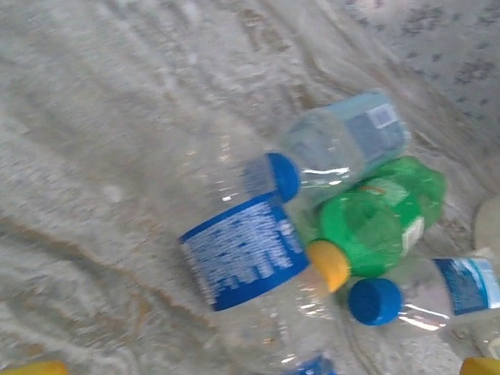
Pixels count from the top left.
1. In the camera image, the blue-labelled bottle at <274, 305> is absent from which side of the green bottle at <372, 223>: left or right?
A) left
B) right
B
2. If this photo were printed on clear film and viewed from the back, would the green bottle at <372, 223> be on the left or right of the blue-labelled bottle at <274, 305>?
A) left
B) right
A
